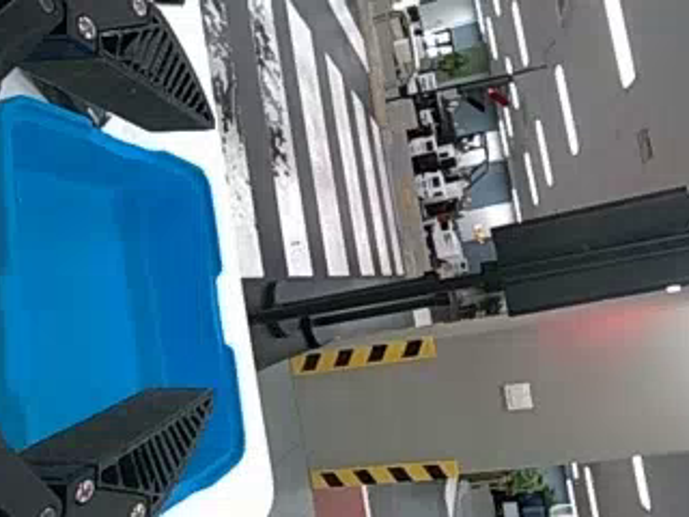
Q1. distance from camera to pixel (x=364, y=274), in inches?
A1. ~178.3 inches.

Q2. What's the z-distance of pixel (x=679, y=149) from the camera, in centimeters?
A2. ~332.3 centimeters.

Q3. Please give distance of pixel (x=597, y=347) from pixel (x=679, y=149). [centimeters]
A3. ~216.3 centimeters.

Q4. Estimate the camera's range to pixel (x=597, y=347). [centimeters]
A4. ~216.4 centimeters.

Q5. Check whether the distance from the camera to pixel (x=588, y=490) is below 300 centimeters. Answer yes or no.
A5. No.

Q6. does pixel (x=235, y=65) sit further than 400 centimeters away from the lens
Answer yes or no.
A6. No.

